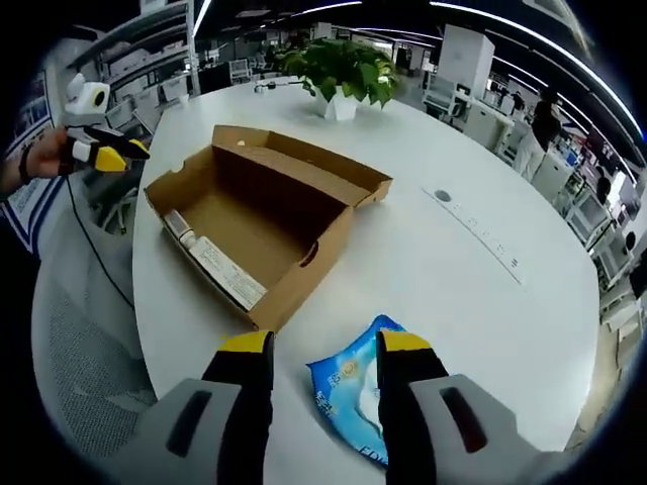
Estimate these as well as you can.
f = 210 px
camera distance the spot at (185, 152) minus the spot at (318, 362)	0.339m.
camera distance the spot at (446, 90) minus the spot at (452, 225)	1.733m.
camera distance the spot at (216, 91) minus the spot at (496, 316)	0.911m.
